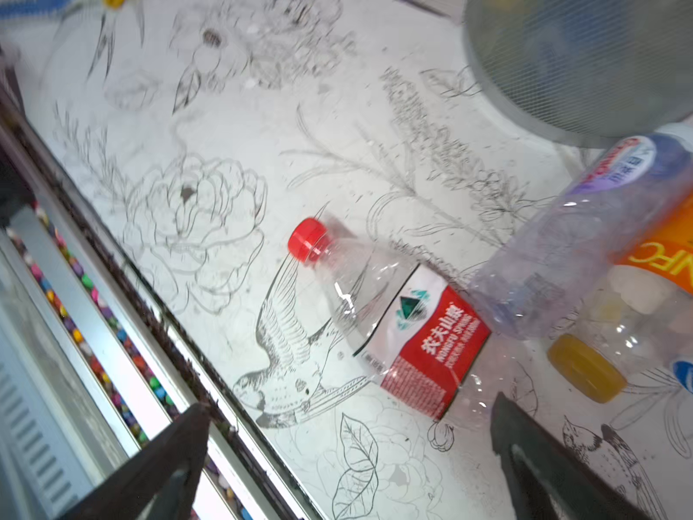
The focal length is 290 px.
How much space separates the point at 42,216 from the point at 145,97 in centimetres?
14.1

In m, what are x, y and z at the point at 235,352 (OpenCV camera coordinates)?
(-0.090, 0.070, 0.239)

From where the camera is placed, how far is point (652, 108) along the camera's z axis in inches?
7.79

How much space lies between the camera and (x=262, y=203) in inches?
10.18

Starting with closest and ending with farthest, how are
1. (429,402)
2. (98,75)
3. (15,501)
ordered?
(429,402) < (15,501) < (98,75)

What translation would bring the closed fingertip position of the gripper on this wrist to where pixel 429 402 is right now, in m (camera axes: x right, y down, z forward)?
(0.048, 0.032, 0.082)

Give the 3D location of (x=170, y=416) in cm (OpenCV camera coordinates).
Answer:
(-14.0, 11.6, 23.6)

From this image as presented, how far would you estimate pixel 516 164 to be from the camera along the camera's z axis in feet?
0.81

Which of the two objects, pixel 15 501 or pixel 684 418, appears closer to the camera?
pixel 684 418

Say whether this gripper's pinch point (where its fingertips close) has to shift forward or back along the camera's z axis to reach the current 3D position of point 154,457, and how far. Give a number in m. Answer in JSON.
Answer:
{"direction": "back", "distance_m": 0.022}

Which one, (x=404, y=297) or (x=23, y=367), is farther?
(x=23, y=367)

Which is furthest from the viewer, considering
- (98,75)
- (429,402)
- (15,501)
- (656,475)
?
(98,75)

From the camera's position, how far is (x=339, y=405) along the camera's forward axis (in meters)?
0.23

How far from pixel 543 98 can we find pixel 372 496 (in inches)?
11.91

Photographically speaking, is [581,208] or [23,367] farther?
[23,367]

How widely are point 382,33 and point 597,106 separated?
0.627ft

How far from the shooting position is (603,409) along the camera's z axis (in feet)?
0.70

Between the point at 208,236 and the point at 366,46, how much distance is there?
0.730ft

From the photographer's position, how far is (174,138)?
0.907ft

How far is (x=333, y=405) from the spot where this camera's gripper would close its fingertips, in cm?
14.2

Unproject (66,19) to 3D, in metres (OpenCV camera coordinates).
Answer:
(-0.299, -0.240, 0.311)

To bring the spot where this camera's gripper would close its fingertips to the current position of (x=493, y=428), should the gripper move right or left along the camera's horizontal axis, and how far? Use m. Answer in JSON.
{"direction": "right", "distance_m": 0.048}

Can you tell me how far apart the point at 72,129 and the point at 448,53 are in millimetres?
370

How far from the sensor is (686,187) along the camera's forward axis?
0.20 meters

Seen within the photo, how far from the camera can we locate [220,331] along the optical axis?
0.796ft

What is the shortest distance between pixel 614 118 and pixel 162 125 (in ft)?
1.25

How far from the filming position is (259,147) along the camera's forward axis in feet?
0.88
